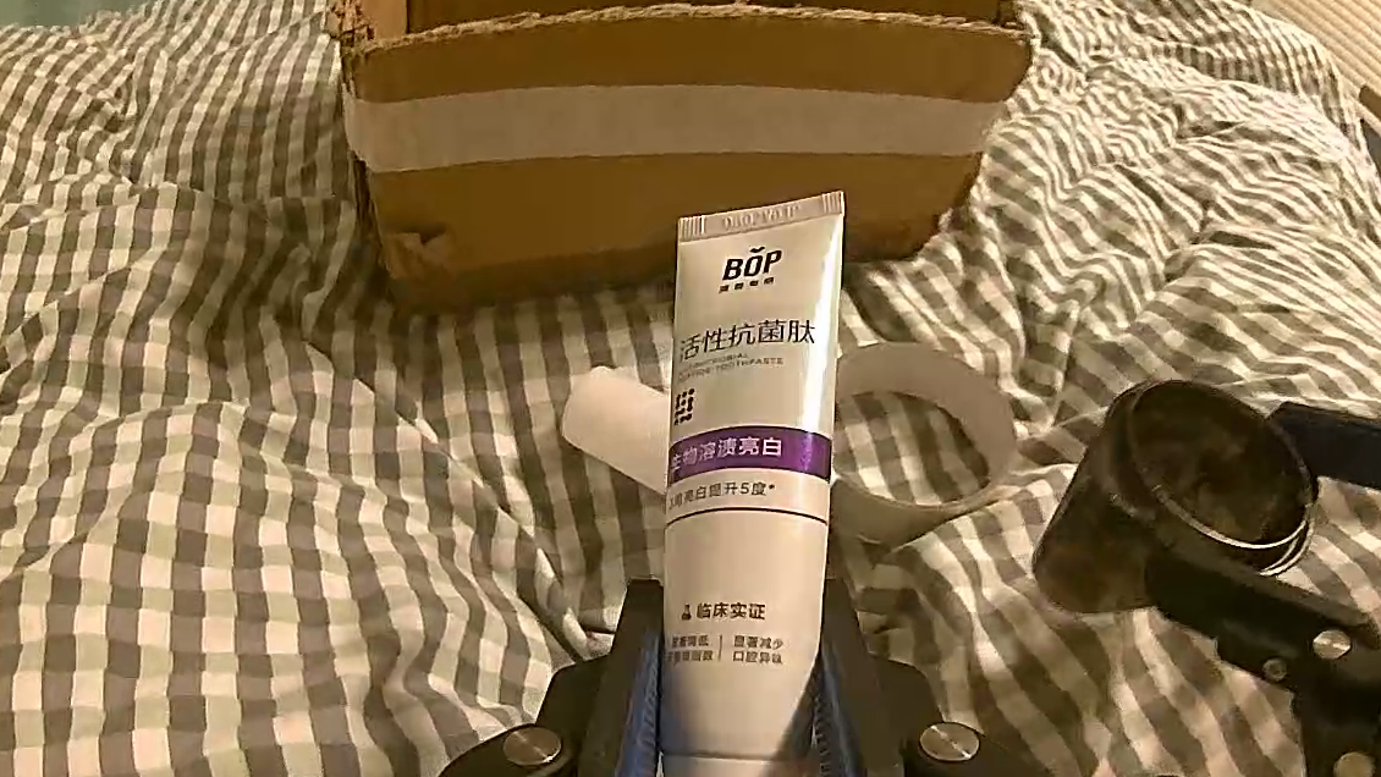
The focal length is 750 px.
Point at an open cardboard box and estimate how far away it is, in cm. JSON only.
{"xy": [675, 100], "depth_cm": 24.4}
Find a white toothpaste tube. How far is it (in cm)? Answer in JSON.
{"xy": [748, 480], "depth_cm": 10.7}
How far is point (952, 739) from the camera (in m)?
0.078
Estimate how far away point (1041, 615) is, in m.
0.218
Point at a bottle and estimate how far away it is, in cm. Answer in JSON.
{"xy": [615, 418], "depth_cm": 26.0}
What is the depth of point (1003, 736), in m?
0.196
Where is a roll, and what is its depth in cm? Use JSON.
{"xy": [933, 444], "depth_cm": 30.5}
